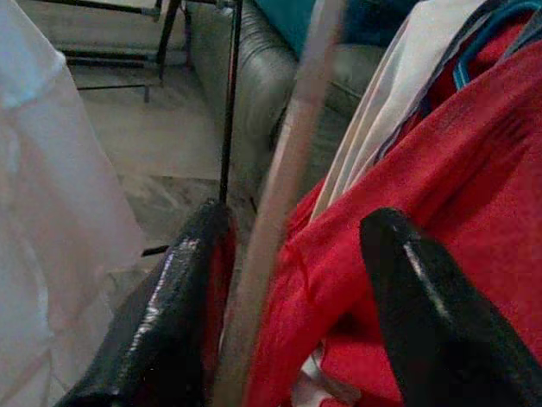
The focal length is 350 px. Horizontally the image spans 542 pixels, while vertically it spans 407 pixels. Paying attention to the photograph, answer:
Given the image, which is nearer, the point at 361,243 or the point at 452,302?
the point at 452,302

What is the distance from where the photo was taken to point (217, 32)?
850mm

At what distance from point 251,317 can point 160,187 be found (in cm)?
86.2

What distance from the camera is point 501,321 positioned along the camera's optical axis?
0.063m

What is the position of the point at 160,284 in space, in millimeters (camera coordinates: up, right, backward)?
(-15, -21, -64)

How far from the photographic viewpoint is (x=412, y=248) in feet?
0.245

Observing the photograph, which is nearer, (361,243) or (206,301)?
(206,301)

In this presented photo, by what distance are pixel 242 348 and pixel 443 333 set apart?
0.041 metres

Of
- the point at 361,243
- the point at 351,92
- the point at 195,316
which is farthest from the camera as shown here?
the point at 351,92

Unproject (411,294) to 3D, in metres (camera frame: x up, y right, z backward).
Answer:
(-0.018, 0.028, -0.070)

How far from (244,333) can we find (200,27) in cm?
99.4

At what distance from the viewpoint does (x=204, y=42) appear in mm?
909

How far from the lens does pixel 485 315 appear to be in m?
0.062

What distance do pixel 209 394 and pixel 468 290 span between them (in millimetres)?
54

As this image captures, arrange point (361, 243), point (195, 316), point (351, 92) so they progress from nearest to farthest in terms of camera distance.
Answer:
point (195, 316), point (361, 243), point (351, 92)

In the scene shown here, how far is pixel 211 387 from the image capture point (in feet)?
0.226

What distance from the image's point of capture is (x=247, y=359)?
0.257 ft

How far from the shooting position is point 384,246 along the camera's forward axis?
0.084 metres

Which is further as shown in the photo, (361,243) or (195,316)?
(361,243)

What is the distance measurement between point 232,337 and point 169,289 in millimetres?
24

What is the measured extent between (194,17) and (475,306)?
1.064 m

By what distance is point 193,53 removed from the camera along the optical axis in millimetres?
1012

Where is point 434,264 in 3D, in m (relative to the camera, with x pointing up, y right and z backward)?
(-0.013, 0.033, -0.071)
